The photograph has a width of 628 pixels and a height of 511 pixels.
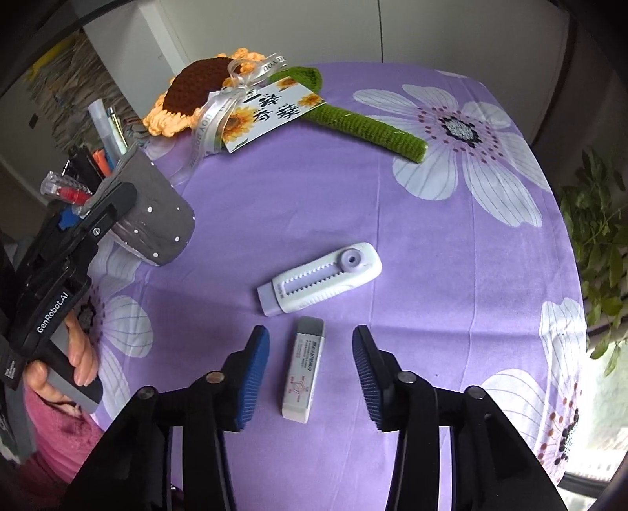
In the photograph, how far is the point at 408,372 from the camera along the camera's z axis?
0.256 feet

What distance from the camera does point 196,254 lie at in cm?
18.4

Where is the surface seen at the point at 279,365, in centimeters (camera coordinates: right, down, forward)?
(-2.0, 6.0, 14.1)

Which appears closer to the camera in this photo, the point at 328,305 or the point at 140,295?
the point at 328,305

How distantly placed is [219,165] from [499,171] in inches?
11.36

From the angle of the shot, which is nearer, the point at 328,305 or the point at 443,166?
the point at 328,305

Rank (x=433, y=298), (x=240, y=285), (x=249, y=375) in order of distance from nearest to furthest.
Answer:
(x=249, y=375) → (x=433, y=298) → (x=240, y=285)

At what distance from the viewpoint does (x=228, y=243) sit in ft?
0.601

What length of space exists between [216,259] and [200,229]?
1.52 inches

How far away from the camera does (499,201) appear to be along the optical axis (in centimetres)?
15.9

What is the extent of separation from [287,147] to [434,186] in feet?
0.470

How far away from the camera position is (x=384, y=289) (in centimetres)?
14.9

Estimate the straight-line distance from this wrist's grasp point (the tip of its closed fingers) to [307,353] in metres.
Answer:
0.015

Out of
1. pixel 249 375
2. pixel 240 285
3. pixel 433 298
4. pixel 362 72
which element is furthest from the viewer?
pixel 362 72

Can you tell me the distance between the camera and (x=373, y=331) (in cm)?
14.0

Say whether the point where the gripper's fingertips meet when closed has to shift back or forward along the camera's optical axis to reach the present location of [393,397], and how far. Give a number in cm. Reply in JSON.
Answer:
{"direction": "back", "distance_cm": 5.9}

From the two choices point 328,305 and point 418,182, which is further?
point 418,182

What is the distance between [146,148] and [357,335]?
0.420 m

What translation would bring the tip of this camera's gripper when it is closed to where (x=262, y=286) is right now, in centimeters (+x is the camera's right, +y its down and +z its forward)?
(-3.2, -2.5, 2.2)

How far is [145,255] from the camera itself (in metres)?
0.165

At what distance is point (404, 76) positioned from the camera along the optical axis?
26.1cm

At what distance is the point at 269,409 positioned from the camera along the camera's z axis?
130 millimetres

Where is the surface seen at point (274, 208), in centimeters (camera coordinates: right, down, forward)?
(-3.0, -4.8, 18.9)

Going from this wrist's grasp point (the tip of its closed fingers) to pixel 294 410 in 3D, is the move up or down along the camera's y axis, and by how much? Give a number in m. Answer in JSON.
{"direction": "down", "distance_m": 0.047}

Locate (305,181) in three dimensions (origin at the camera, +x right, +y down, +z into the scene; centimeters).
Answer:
(-0.6, -7.4, 19.6)

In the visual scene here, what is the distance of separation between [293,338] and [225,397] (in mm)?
79

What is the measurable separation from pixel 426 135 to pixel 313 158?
0.121 metres
